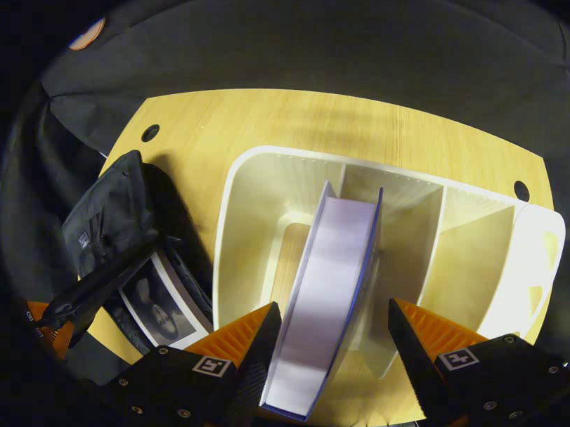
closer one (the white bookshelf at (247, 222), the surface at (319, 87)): The white bookshelf at (247, 222)
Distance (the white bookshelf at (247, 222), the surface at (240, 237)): 1.8cm
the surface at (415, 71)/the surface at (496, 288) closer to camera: The surface at (496, 288)
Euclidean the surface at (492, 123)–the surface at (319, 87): 36.2cm
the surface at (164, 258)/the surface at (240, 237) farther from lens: The surface at (164, 258)
